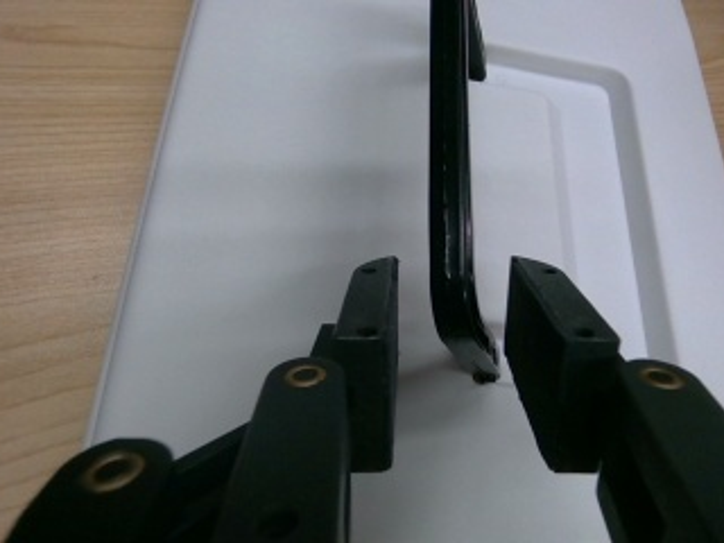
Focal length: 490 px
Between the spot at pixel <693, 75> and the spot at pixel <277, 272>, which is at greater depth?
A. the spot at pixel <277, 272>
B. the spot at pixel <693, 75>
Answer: B.
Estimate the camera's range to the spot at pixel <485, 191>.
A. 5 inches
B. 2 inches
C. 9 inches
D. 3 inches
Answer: A.
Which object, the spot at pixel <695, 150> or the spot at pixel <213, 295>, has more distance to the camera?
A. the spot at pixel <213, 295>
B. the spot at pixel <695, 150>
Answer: B.
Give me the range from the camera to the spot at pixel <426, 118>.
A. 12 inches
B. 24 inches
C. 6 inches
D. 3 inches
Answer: C.
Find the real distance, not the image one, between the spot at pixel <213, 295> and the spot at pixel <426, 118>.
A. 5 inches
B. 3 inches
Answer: B.
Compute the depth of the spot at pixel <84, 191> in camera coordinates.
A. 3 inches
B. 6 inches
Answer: B.
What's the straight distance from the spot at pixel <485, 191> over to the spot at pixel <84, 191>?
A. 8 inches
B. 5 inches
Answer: B.
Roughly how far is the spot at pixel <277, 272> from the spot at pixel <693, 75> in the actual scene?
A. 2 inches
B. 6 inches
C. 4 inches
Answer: B.
